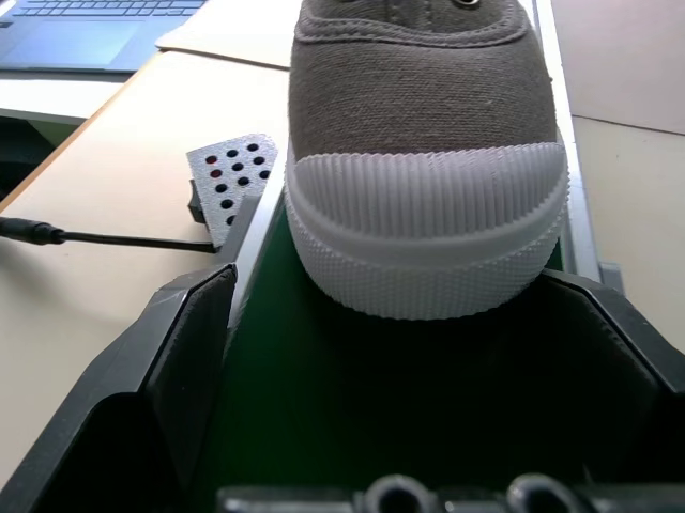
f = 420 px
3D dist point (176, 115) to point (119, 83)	132 mm.
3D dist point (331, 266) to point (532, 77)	53 mm.
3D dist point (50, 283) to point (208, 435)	153 mm.
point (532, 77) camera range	80 mm.
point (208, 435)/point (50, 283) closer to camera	Point (208, 435).
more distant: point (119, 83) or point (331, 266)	Point (119, 83).
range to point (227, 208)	172 mm.
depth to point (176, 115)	247 mm.
